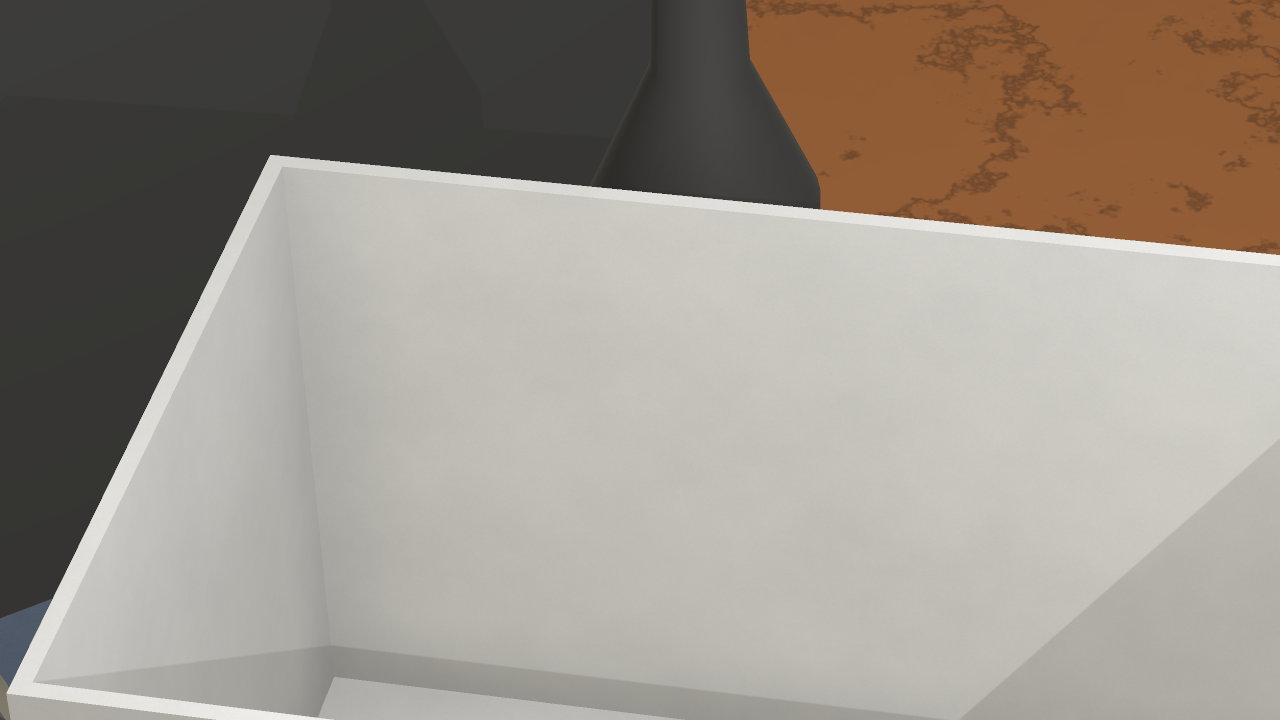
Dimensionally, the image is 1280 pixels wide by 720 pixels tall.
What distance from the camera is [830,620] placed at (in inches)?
57.40

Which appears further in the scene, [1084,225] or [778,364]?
[1084,225]

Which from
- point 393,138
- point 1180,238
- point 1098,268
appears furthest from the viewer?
point 1180,238

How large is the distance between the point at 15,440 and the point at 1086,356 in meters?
0.627

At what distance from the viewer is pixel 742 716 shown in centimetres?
149.3

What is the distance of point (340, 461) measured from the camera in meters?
1.462

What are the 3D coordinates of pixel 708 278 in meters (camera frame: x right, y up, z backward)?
(0.022, 0.026, -1.381)

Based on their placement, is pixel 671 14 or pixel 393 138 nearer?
pixel 671 14

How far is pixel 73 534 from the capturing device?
189.2 centimetres

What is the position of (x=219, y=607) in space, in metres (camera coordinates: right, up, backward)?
(-0.132, -0.078, -1.373)

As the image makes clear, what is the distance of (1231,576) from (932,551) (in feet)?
0.320

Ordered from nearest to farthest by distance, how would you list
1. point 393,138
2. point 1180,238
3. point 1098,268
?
point 1098,268
point 393,138
point 1180,238

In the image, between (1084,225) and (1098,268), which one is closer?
(1098,268)

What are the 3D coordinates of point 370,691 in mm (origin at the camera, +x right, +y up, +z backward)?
(-93, -115, -1516)

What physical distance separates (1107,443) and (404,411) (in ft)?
0.763

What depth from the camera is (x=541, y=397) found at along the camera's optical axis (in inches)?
56.14

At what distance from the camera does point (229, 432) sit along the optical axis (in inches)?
53.67

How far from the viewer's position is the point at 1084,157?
3175mm

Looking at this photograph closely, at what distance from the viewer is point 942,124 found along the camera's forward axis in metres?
3.215

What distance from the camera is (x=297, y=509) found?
1.452 m

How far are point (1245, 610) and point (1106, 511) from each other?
5.8 cm

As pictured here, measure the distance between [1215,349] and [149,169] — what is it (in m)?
0.596

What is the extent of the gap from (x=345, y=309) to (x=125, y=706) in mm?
260
